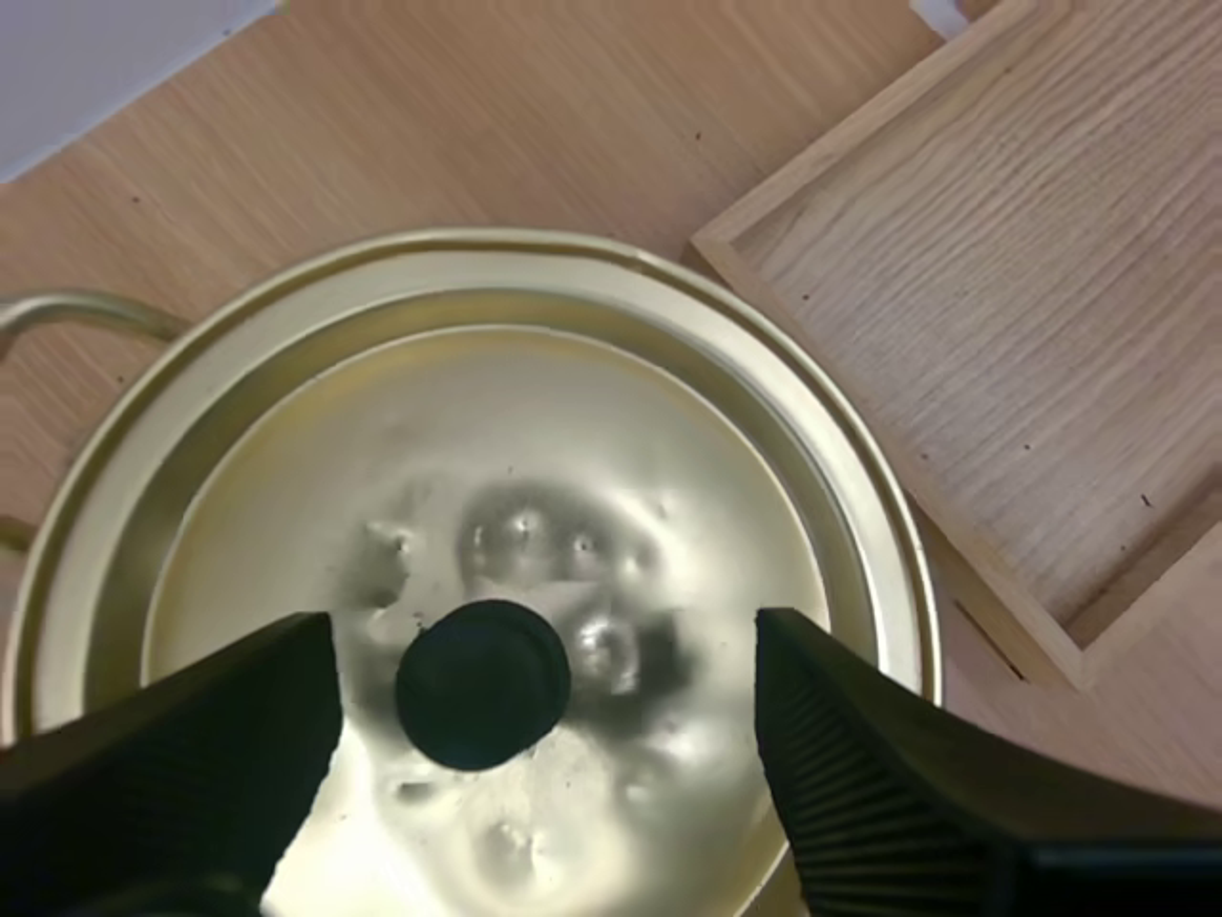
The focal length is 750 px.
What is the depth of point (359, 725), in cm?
13.4
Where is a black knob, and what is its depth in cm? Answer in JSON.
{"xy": [482, 681], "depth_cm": 11.3}
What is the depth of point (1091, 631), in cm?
20.1
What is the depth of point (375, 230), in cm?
22.7
